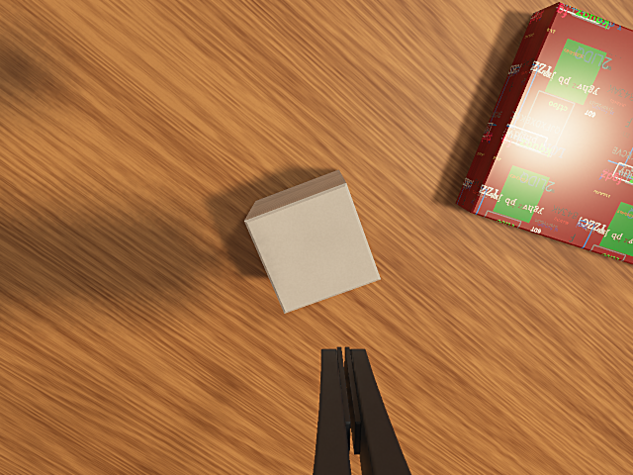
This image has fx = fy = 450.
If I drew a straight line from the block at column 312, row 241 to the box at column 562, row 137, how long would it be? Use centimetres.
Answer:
12.0 cm
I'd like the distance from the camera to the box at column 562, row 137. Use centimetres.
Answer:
19.6 cm
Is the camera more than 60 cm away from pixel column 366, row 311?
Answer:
no
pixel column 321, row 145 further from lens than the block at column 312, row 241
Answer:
yes
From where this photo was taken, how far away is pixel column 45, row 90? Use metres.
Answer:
0.208 m
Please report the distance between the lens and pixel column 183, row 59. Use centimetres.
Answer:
20.6 cm
